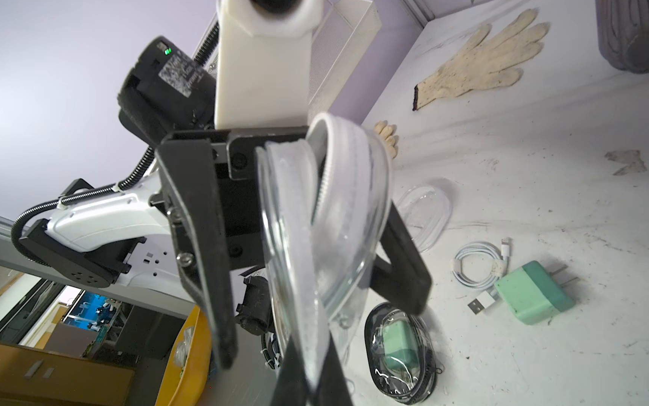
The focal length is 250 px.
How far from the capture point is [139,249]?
37.5cm

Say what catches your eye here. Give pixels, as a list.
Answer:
- clear case [326,220]

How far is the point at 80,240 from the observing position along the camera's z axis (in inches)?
11.49

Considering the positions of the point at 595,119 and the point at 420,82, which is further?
the point at 420,82

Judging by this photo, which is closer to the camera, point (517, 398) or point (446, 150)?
point (517, 398)

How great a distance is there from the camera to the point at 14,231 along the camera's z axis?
0.272 metres

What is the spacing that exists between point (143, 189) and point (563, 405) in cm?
44.0

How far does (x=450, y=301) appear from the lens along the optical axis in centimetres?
33.8

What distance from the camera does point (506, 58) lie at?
1.437ft

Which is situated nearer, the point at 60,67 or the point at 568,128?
the point at 568,128

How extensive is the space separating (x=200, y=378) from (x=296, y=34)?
83.0 centimetres

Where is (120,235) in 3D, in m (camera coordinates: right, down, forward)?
(-0.244, 0.036, 0.287)

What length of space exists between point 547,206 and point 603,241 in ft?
0.184

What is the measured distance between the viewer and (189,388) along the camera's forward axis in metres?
0.648

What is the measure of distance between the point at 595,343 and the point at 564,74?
1.023ft

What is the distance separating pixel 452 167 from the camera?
42.9 cm

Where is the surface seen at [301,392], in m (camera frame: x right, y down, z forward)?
(-0.006, 0.047, 0.067)

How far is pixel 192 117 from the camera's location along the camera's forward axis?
0.170m
